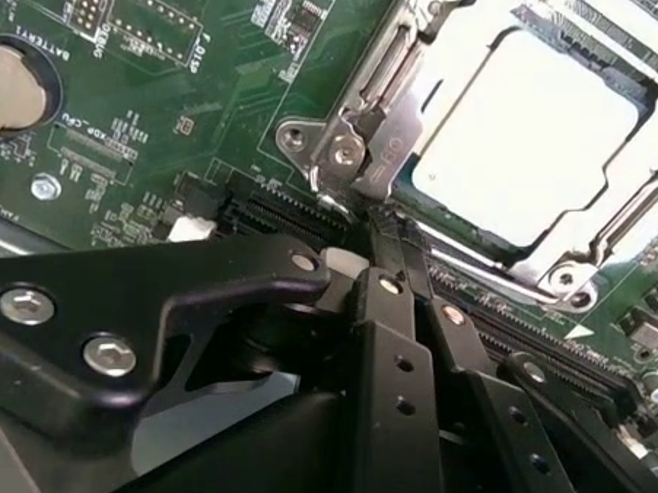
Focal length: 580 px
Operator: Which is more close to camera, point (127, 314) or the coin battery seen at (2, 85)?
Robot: point (127, 314)
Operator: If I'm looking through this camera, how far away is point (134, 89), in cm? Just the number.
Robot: 14.5
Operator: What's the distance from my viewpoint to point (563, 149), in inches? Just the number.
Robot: 5.4
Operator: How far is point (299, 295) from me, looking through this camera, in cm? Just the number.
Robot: 10.6
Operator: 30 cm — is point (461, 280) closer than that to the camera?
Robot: Yes.
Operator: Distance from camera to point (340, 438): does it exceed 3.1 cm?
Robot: Yes.
